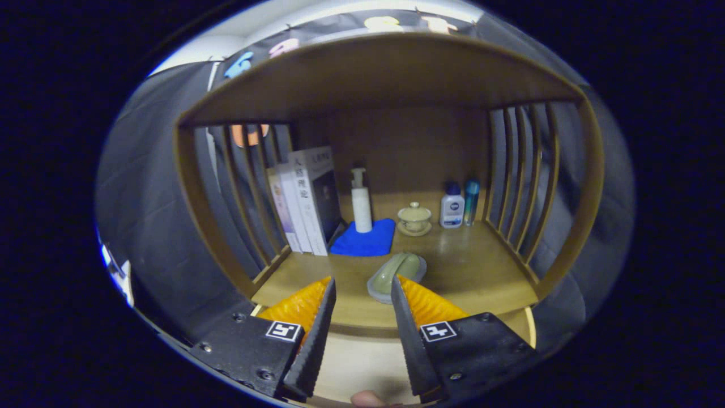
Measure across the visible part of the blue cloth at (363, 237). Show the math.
Real span: about 12.5 cm
Edge pixels: (338, 237), (392, 237)
Span in pixels = 392 - 338 = 54 px
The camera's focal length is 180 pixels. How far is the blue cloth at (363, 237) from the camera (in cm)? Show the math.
Depth = focal length * real span / span in pixels = 180 * 12.5 / 54 = 41.7 cm
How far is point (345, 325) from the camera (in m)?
0.21
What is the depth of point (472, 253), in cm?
33.1
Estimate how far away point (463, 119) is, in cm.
35.4
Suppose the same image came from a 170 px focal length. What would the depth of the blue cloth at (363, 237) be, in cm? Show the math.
Depth = focal length * real span / span in pixels = 170 * 12.5 / 54 = 39.4 cm
